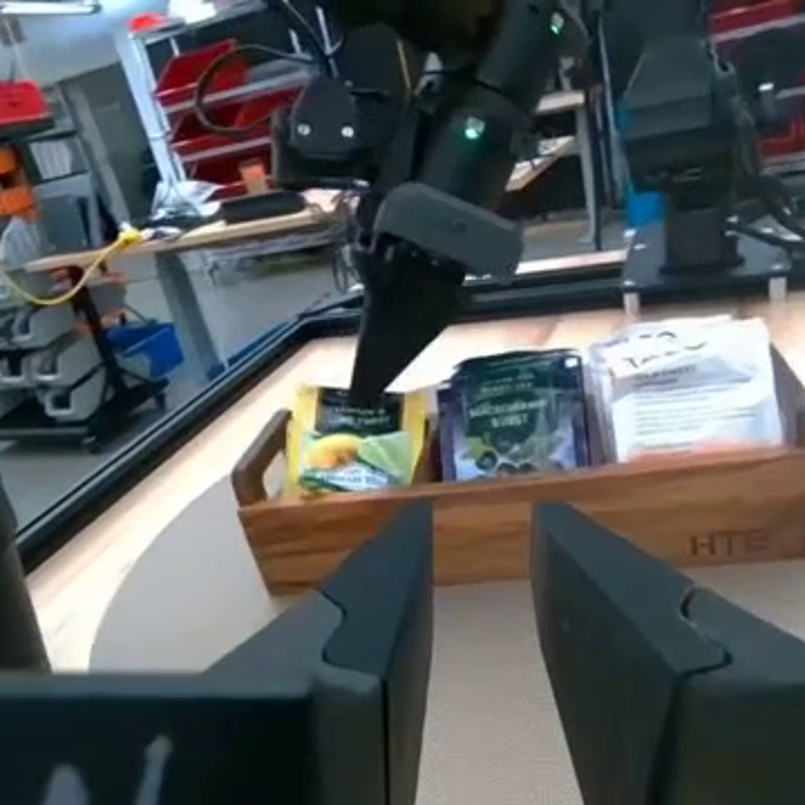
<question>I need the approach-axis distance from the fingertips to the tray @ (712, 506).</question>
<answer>about 15.6 centimetres</answer>
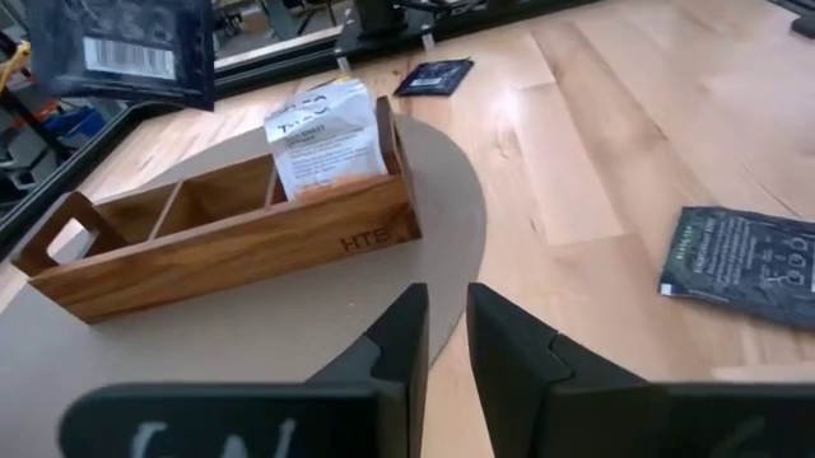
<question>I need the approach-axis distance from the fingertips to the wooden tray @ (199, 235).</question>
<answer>about 12.9 centimetres</answer>
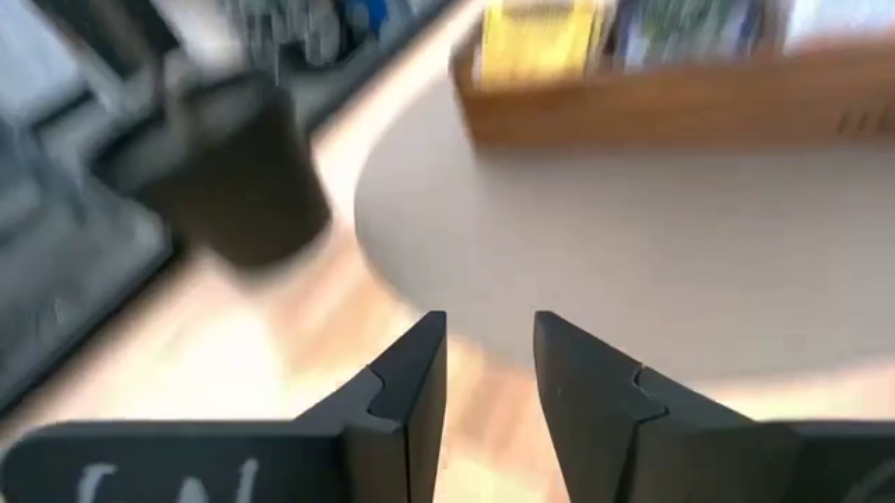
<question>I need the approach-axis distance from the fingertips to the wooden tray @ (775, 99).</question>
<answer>about 12.5 centimetres</answer>
